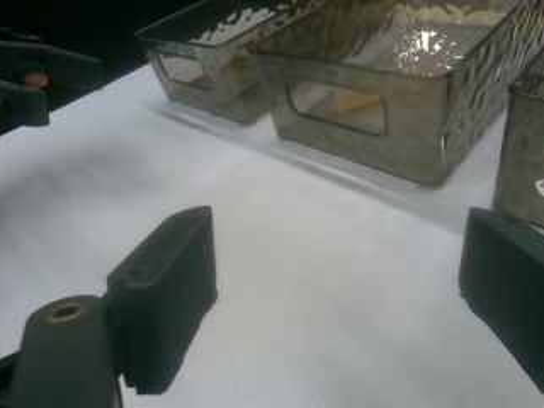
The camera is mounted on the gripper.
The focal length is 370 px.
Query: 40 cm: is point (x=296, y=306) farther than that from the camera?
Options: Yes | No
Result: No
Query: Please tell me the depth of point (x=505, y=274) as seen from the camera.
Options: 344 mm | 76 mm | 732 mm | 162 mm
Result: 76 mm
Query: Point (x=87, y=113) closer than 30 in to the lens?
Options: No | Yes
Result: Yes
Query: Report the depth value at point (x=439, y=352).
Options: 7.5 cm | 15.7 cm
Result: 15.7 cm
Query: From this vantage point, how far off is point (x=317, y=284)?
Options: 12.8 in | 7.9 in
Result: 7.9 in
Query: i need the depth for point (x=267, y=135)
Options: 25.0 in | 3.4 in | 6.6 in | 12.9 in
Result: 12.9 in
